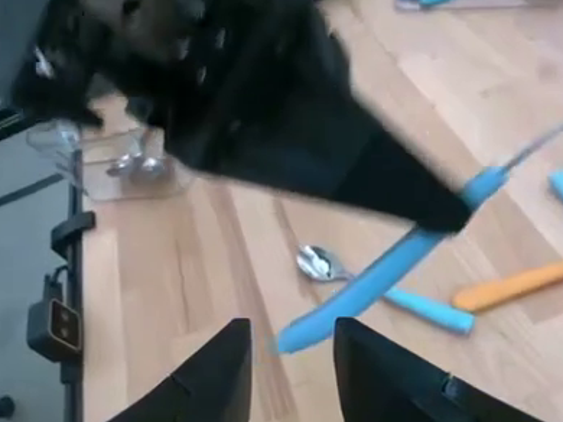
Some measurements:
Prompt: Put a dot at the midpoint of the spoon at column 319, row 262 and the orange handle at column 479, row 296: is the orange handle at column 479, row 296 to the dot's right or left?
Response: right

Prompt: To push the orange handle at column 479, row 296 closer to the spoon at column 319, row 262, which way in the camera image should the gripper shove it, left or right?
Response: left

